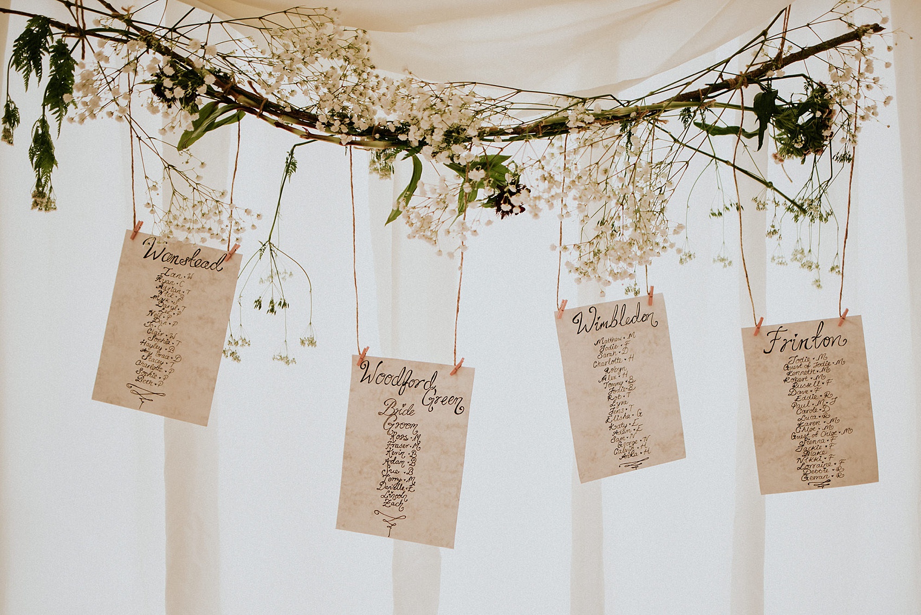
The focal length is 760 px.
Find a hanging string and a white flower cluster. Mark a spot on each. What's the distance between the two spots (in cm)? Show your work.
Hanging string: at (849, 193), depth ≈ 82.4 cm
White flower cluster: at (608, 202), depth ≈ 87.7 cm
Gap in the image plane ≈ 25.1 cm
Depth gap = 87.7 − 82.4 = 5.3 cm
Straight-line distance = √(gap in the image plane² + depth gap²) = √(25.1² + 5.3²) = 25.7 cm
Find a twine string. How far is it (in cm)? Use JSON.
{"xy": [354, 247], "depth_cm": 96.1}
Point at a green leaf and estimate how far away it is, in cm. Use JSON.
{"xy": [60, 81], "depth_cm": 83.0}
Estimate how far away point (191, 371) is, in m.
0.91
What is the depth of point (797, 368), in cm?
91.2
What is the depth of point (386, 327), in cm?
112.4
